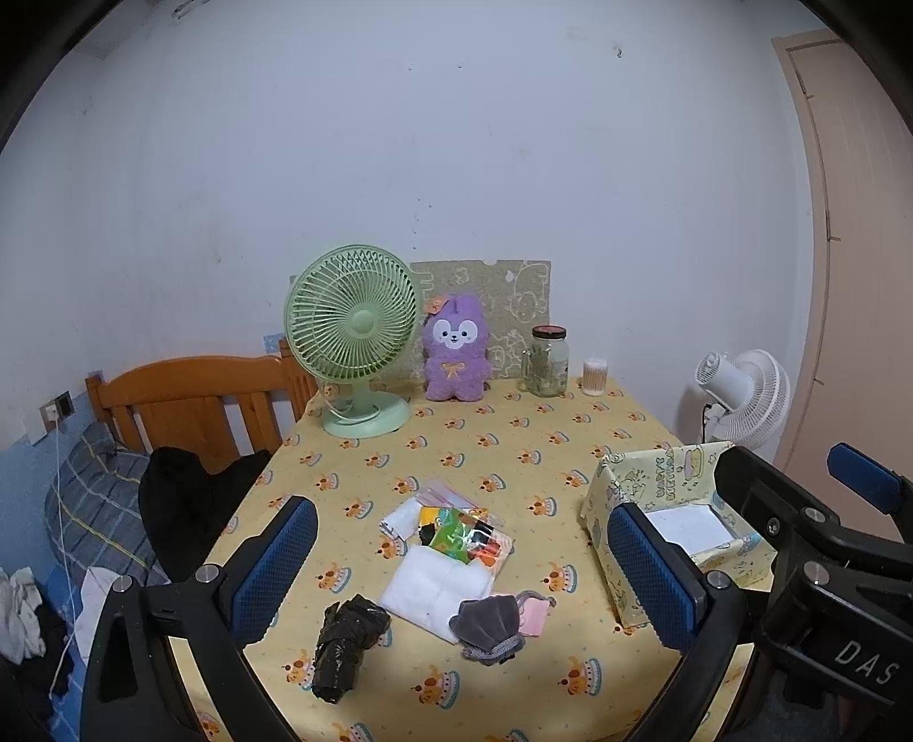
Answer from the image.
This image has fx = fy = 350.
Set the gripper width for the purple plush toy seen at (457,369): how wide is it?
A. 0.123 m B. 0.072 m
A
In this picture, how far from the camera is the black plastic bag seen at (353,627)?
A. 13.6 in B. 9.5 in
B
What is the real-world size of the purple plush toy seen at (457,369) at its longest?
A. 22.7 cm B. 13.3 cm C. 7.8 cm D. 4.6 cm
A
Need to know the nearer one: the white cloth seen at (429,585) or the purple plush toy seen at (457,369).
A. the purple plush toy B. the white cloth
B
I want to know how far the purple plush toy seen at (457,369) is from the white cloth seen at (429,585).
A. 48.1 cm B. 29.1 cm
A
